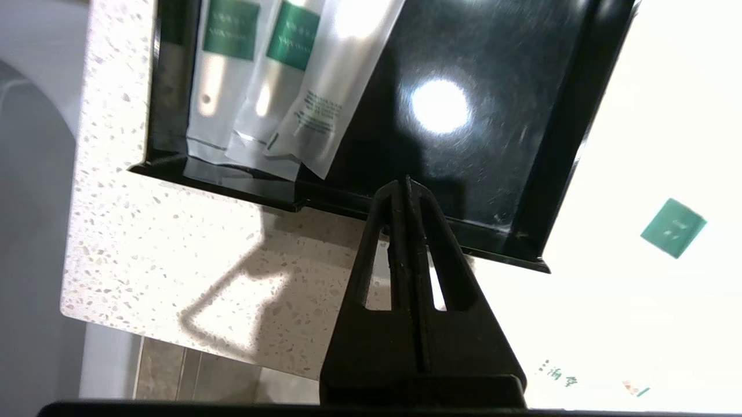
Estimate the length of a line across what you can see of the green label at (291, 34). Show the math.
Physical size ≈ 2.1 cm
Edge pixels: (274, 29), (314, 42)
Size in the image = √((314 − 274)² + (42 − 29)²) = 42 px
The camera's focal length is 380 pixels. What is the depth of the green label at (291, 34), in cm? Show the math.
Depth = focal length × physical size ÷ size in the image = 380 × 2.1 ÷ 42 = 19.0 cm
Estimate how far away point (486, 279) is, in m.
0.232
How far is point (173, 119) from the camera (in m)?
0.199
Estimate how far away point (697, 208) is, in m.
0.218
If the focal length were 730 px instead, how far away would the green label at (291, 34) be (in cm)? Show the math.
Depth = focal length × physical size ÷ size in the image = 730 × 2.1 ÷ 42 = 36.5 cm
